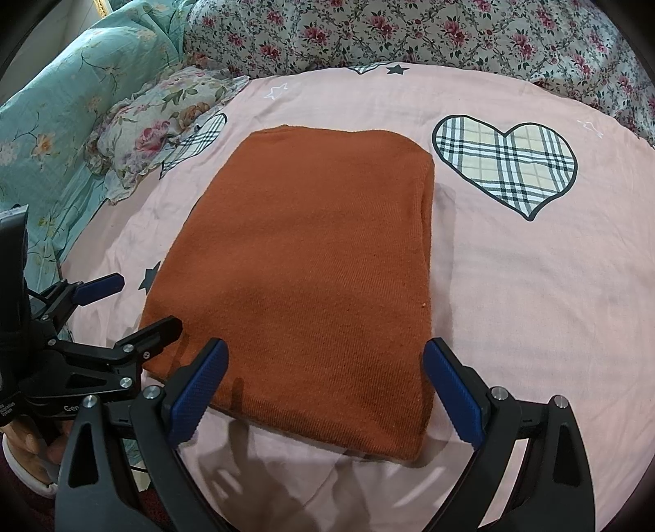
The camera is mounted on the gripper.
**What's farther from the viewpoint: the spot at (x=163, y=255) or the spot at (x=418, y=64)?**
the spot at (x=418, y=64)

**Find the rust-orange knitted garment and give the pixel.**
(x=311, y=262)

